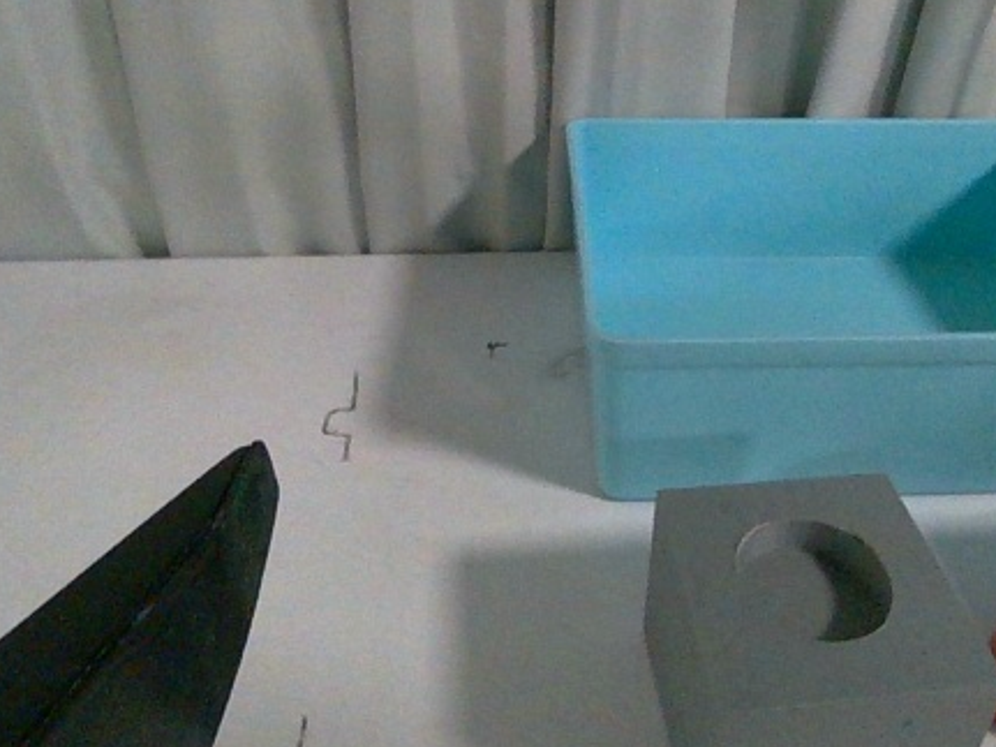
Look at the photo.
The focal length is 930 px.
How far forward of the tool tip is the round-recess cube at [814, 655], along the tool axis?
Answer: 105mm or so.
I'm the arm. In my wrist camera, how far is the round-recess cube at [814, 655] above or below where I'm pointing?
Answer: Target offset 175mm down.
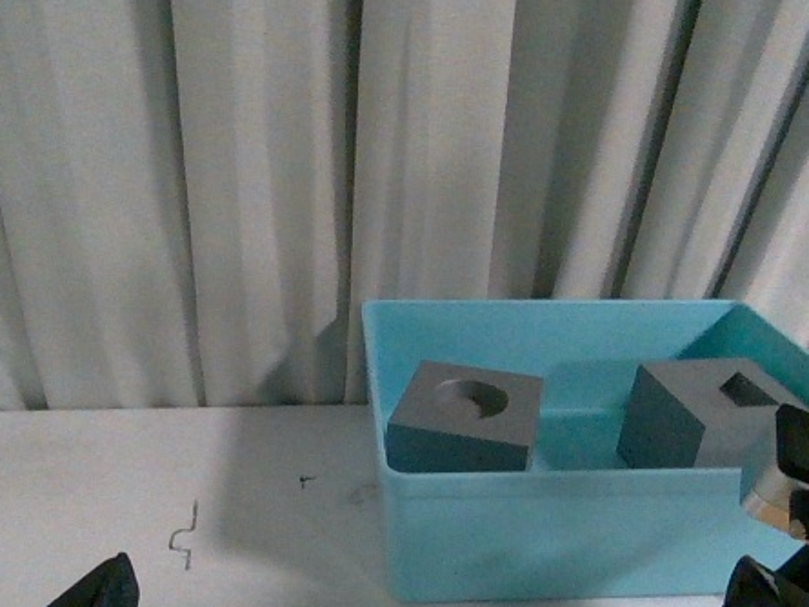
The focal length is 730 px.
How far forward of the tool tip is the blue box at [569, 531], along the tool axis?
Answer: 239mm or so.
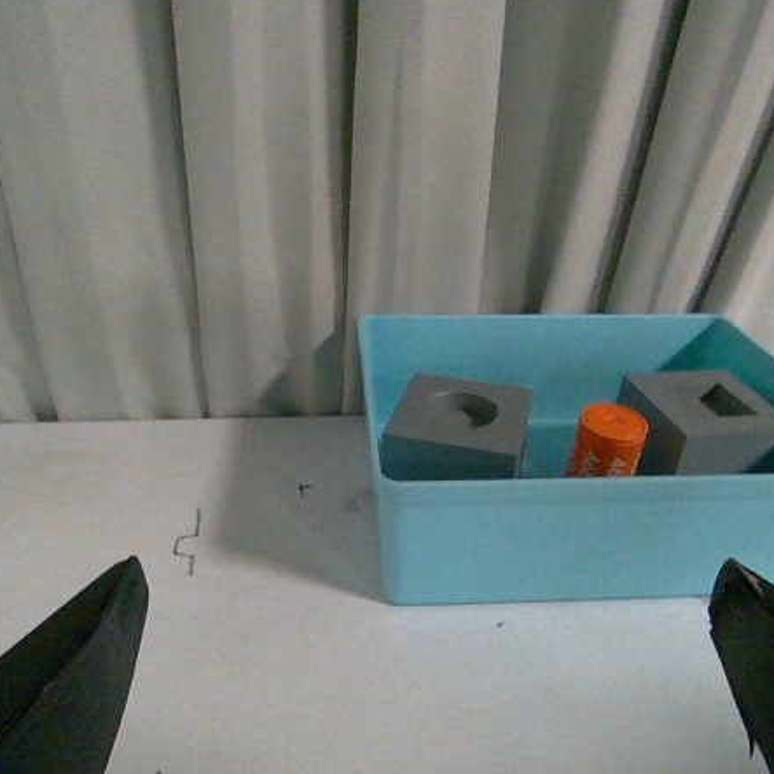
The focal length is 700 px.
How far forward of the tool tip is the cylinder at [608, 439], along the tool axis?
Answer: 301mm or so.
